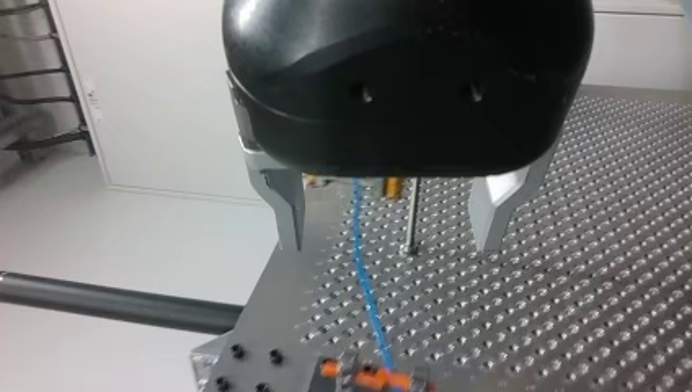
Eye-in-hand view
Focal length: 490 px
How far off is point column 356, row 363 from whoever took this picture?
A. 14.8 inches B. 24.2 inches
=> A
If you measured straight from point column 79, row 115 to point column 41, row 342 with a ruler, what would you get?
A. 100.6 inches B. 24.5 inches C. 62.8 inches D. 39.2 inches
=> D
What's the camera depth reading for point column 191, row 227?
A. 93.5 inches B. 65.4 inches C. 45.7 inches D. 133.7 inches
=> B
